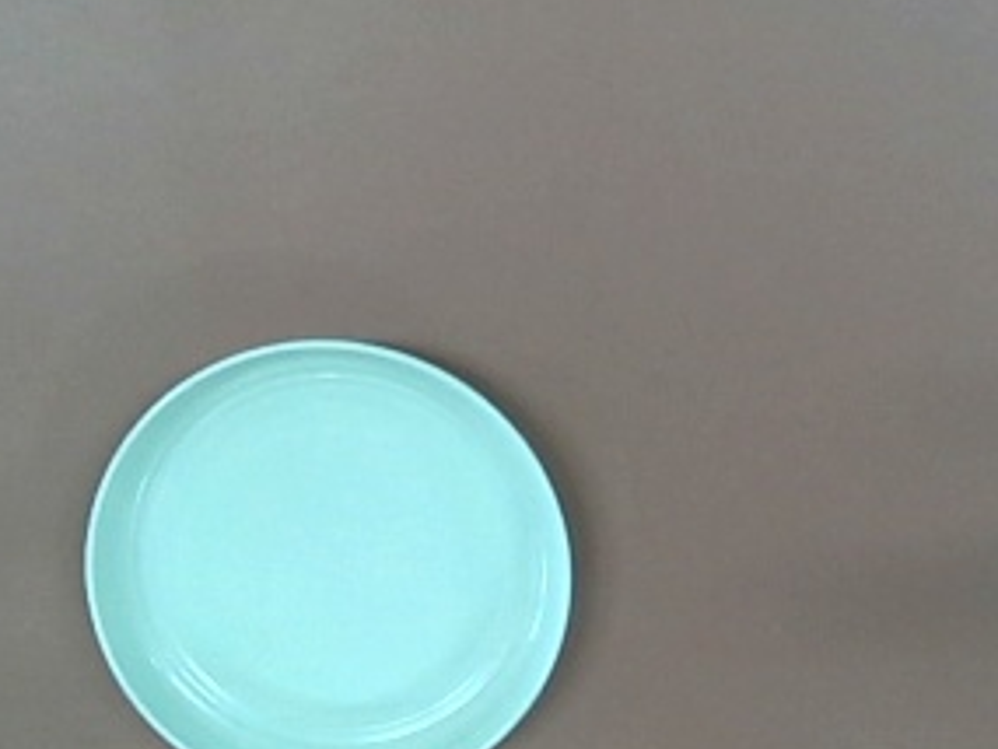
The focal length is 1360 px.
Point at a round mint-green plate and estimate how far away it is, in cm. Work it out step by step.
Position in the image: (330, 582)
Edge pixels: (89, 572), (569, 572)
Size in the image = 569 - 89 = 480 px
Actual size ≈ 19.8 cm
Depth = focal length * actual size / size in the image = 1360 * 19.8 / 480 = 56.1 cm
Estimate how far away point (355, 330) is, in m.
0.558
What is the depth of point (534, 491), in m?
0.551
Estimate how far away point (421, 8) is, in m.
0.532
